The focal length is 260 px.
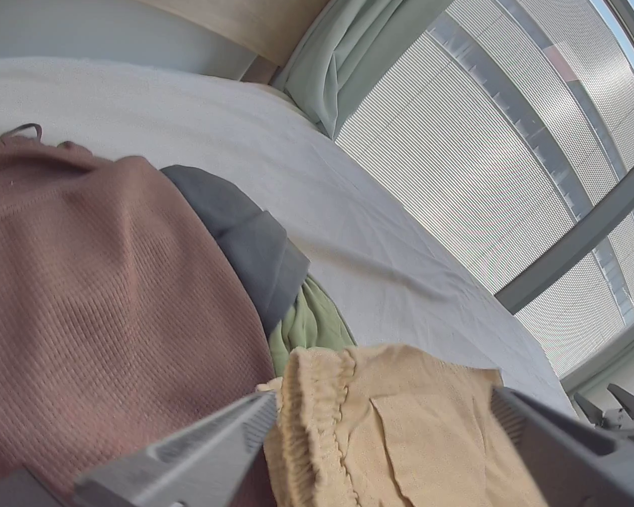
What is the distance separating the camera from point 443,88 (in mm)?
871

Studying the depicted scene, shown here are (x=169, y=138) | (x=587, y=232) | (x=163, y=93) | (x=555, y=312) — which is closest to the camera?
(x=169, y=138)

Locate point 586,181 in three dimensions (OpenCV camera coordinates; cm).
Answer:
(137.1, -40.2, 86.4)

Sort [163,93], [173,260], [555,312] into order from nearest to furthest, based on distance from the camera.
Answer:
1. [173,260]
2. [163,93]
3. [555,312]

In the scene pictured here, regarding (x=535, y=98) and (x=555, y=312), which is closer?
(x=535, y=98)

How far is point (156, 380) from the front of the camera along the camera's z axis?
0.092 m

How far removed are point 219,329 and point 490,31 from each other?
4.435ft

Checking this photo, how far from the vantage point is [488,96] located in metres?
0.840

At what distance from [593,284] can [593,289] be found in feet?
0.131

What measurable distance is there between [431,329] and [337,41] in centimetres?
92.1

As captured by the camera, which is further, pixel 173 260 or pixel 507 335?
pixel 507 335

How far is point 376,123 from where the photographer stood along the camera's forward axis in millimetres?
994

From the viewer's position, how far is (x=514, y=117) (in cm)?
85.1

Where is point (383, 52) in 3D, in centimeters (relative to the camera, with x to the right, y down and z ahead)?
(20.2, -72.6, 77.4)

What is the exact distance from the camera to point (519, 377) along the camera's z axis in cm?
50.2

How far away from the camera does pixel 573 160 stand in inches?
33.23

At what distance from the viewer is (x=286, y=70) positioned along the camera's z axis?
87.0cm

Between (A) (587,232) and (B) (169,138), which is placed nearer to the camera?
(B) (169,138)

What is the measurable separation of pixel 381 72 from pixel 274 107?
43.8 centimetres

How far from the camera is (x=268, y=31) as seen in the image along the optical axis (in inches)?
26.22

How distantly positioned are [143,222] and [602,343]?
234.2 centimetres

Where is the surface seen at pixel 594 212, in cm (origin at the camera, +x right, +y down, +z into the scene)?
(146.2, -24.7, 88.0)

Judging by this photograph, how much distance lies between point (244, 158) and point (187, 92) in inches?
7.33
